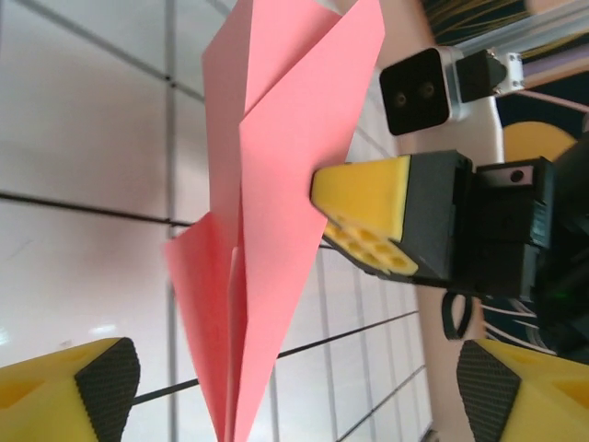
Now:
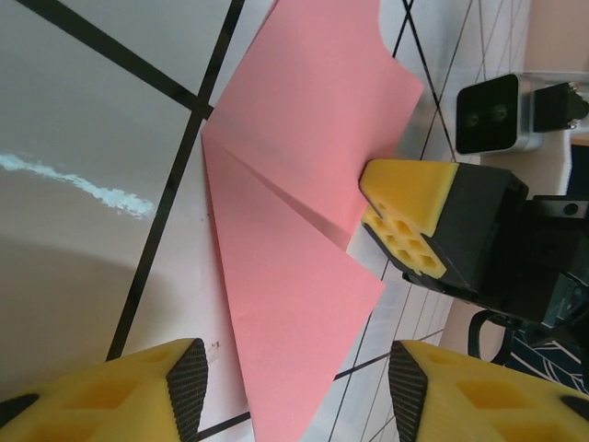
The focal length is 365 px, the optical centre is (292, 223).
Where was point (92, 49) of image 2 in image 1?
out of view
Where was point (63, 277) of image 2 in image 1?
out of view
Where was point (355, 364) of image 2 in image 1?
hidden
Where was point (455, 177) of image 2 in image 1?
moved
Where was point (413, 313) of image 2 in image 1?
[344, 300]
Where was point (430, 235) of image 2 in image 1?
moved
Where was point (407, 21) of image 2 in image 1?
[172, 87]
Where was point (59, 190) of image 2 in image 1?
out of view
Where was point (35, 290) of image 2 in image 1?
out of view
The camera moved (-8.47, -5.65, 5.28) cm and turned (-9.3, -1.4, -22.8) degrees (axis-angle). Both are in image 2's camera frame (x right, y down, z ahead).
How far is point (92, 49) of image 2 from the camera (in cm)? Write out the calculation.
In image 1: out of view, so can't triangulate
Depth by eye ≈ 6.7 cm
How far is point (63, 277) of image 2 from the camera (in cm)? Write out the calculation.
In image 1: out of view, so can't triangulate
Depth by eye ≈ 7.4 cm
